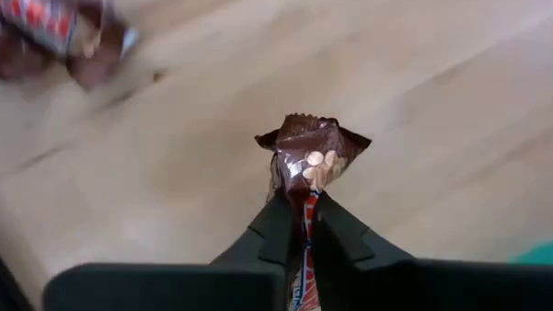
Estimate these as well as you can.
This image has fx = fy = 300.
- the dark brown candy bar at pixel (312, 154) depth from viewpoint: 95 mm
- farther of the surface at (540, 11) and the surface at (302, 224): the surface at (540, 11)
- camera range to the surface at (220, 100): 159 mm
